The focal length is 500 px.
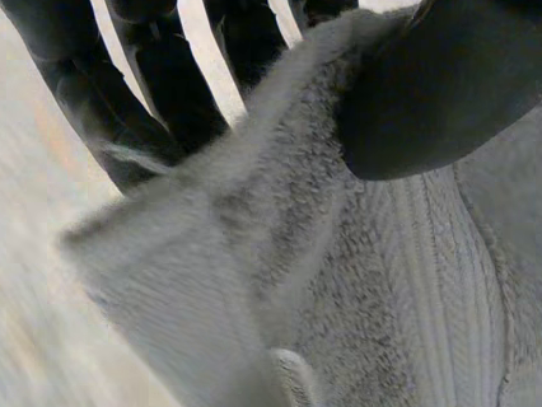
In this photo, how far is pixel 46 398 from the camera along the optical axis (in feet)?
1.891

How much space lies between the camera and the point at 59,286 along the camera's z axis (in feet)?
1.963

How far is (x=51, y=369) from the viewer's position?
58.2cm

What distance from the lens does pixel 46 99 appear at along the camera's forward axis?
634mm

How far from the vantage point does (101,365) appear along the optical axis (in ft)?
1.925

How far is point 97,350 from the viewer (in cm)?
58.9

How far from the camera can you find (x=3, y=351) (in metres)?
0.582

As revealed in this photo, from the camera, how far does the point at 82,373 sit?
0.584m
